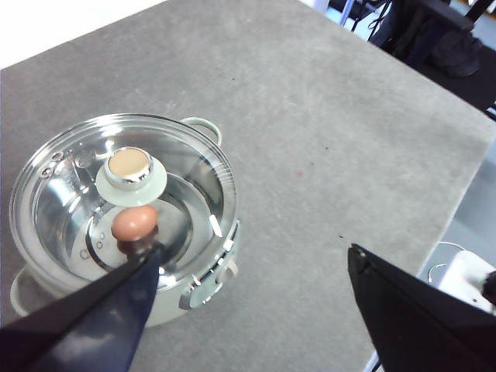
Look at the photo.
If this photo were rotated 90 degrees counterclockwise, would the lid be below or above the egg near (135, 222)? below
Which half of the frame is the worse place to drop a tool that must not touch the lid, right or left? left
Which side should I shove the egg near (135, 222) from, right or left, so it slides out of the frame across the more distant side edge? left
